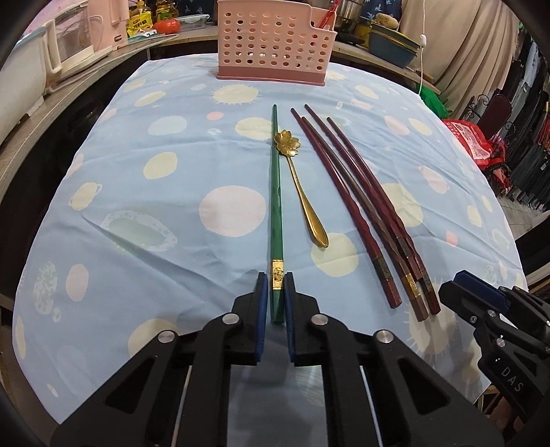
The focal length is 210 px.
(1) What depth would a depth sensor at the camera report for the green chopstick at pixel (275, 203)?
Solution: about 157 millimetres
(2) is the point at (203, 81) more distant from the lens than the tablecloth at pixel (137, 213)
True or false?
Solution: true
(3) Which is closer to where the photo was taken from, the pink perforated utensil holder at pixel (275, 41) or the point at (248, 200)?
Solution: the point at (248, 200)
